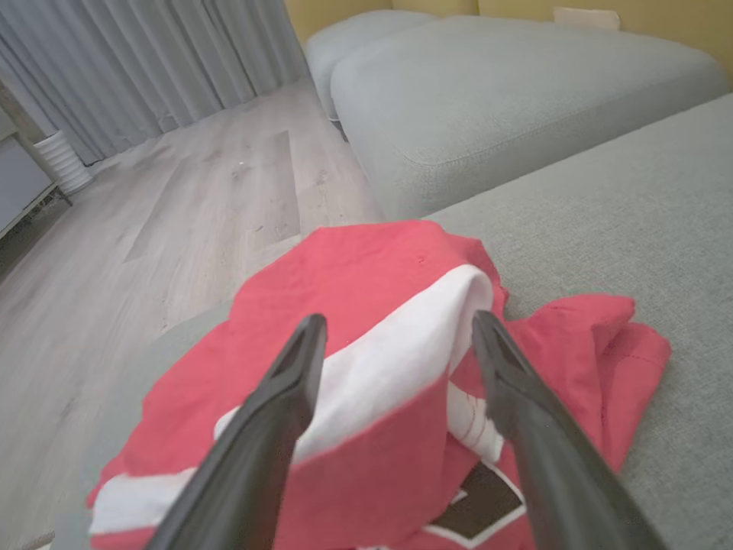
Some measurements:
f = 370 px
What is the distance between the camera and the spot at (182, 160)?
2.47 meters
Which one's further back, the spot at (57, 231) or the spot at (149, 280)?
The spot at (57, 231)
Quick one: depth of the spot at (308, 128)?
2.10 meters
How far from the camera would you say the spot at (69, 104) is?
3.10 meters
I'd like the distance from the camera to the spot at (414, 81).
0.79 meters
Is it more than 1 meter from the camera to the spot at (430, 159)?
No
